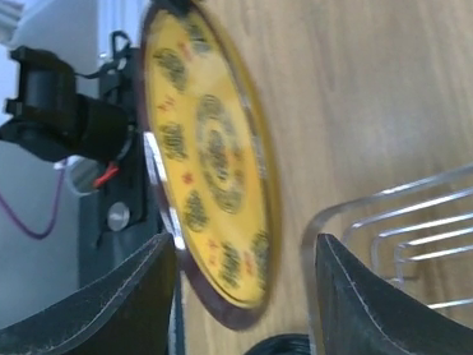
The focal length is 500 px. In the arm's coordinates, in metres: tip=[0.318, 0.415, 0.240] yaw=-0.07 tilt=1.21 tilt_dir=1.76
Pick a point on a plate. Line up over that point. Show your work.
Plate: at (211, 164)
Spot straight below the gripper: (448, 279)
Offset right in the image ~ -0.067 m
Offset up in the image ~ 0.051 m
Image right, in the arm's axes = (cos(yaw), sin(yaw)) = (cos(-0.07), sin(-0.07)) = (0.998, -0.070)
Image up, in the arm's axes = (-sin(yaw), cos(yaw)) = (0.070, 0.998)
Move = offset right * image right + offset up * image up = -0.067 * (0.998, -0.070) + 0.051 * (0.070, 0.998) = (-0.063, 0.056) m
Goal = tip + move = (0.318, 0.415) + (-0.063, 0.056) = (0.255, 0.471) m
Length of the move = sqrt((-0.063)**2 + 0.056**2) = 0.084 m
Lined up already (within 0.02 m)? 0.084 >= 0.02, so no
